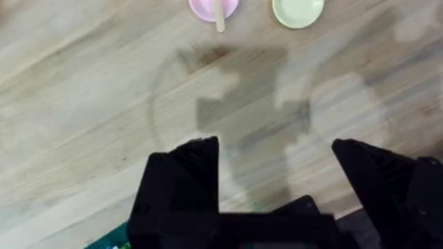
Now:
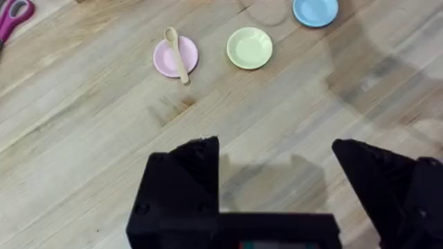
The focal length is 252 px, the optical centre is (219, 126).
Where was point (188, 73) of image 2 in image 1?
[225, 19]
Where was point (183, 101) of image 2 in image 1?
[214, 50]
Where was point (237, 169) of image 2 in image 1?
[255, 127]
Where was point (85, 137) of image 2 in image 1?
[110, 71]
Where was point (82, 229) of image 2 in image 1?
[110, 156]
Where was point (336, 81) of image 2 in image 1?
[374, 58]
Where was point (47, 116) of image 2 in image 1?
[67, 40]
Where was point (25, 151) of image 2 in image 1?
[48, 75]
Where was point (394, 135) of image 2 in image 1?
[406, 122]
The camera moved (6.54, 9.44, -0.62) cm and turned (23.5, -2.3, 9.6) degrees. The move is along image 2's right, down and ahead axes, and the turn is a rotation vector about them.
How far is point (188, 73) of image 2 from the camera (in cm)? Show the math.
In image 1: (225, 19)
Lens distortion: small
Corrected for the turn = (225, 19) rotated by (-23.5, 2.3, -9.6) degrees = (226, 127)
Parallax in y = 127 - 73 = 54 px
Pixels from centre = 127 - 126 = 1 px
Depth = (focal length * move down - pixels from centre * move ahead) / parallax = (252 * 9.44 - 1 * (-0.62)) / 54 = (2378.88 - (-0.62)) / 54 = 2379.5 / 54 = 44.1 cm
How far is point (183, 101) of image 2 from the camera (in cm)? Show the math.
In image 1: (214, 50)
Lens distortion: small
Corrected for the turn = (214, 50) rotated by (-23.5, 2.3, -9.6) degrees = (221, 156)
Parallax in y = 156 - 101 = 55 px
Pixels from centre = 156 - 126 = 30 px
Depth = (focal length * move down - pixels from centre * move ahead) / parallax = (252 * 9.44 - 30 * (-0.62)) / 55 = (2378.88 - (-18.6)) / 55 = 2397.48 / 55 = 43.6 cm
